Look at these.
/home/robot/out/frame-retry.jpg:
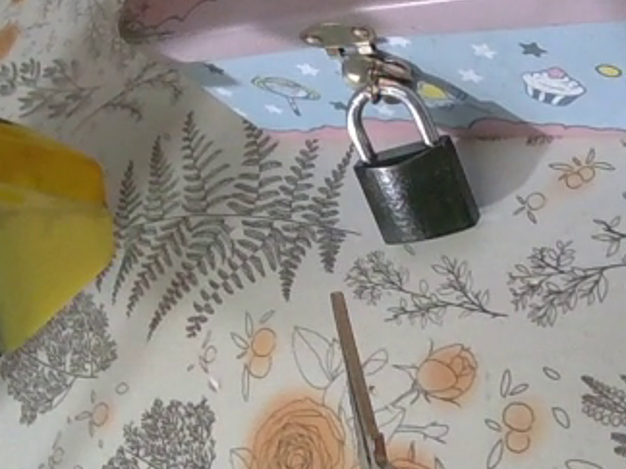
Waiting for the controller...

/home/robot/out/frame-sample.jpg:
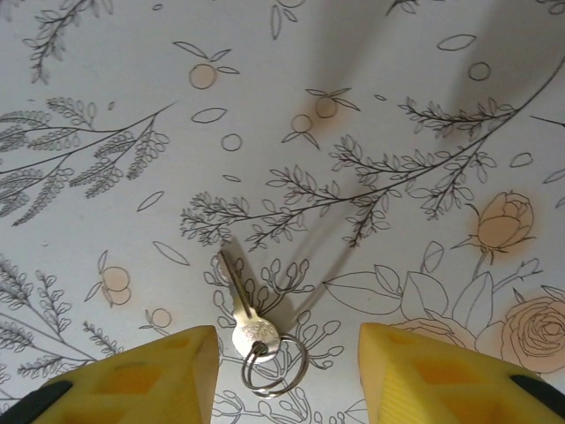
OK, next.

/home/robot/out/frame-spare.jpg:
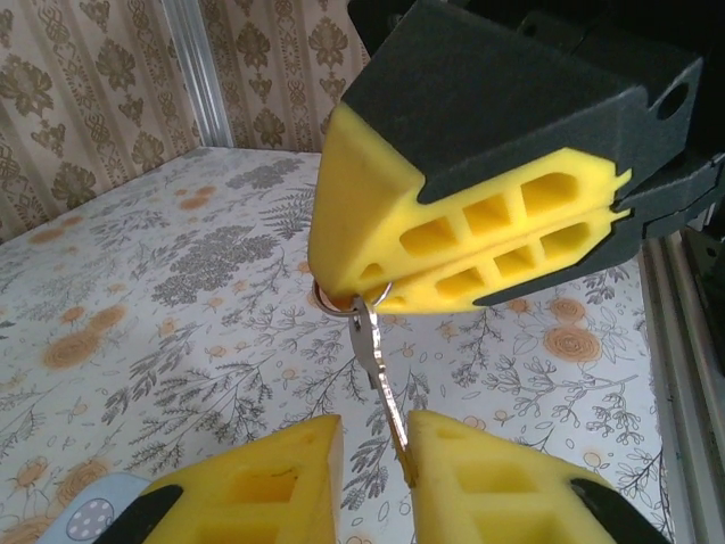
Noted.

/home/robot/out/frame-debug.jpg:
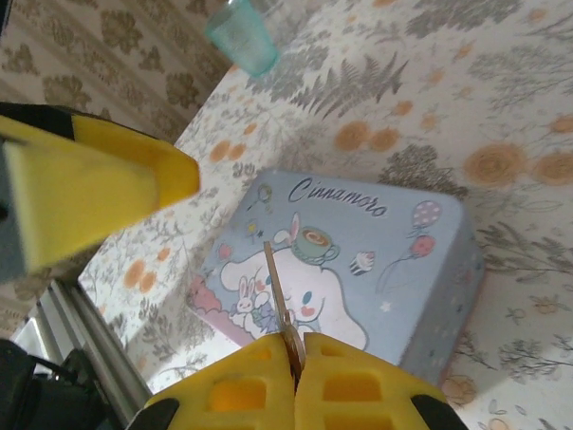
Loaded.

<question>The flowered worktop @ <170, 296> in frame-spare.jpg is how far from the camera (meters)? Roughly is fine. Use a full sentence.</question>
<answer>Seen from the camera, the flowered worktop @ <170, 296> in frame-spare.jpg lies at a depth of 0.42 meters.</answer>
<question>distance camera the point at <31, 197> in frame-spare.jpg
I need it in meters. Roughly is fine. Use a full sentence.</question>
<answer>The point at <31, 197> in frame-spare.jpg is at a depth of 0.59 meters.</answer>
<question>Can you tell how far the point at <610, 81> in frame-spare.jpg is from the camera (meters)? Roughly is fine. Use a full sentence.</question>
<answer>The distance between the lens and the point at <610, 81> in frame-spare.jpg is 0.06 meters.</answer>
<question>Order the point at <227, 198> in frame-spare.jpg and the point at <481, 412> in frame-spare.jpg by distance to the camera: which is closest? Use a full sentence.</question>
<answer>In the depth comparison of the point at <227, 198> in frame-spare.jpg and the point at <481, 412> in frame-spare.jpg, the closer one is the point at <481, 412> in frame-spare.jpg.</answer>
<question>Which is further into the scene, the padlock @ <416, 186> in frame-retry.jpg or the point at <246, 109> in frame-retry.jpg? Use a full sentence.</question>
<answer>As for the padlock @ <416, 186> in frame-retry.jpg and the point at <246, 109> in frame-retry.jpg, the farther away is the point at <246, 109> in frame-retry.jpg.</answer>
